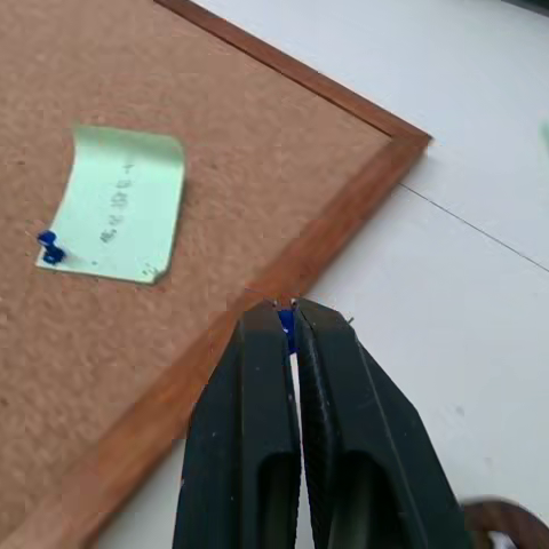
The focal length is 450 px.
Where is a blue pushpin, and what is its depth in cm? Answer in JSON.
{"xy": [55, 254], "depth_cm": 18.4}
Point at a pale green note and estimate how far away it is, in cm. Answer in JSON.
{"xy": [113, 225], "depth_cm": 20.0}
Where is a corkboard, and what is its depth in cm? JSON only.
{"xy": [37, 388], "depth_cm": 15.7}
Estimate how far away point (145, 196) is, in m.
0.213
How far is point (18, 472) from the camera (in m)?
0.141
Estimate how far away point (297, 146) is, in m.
0.253
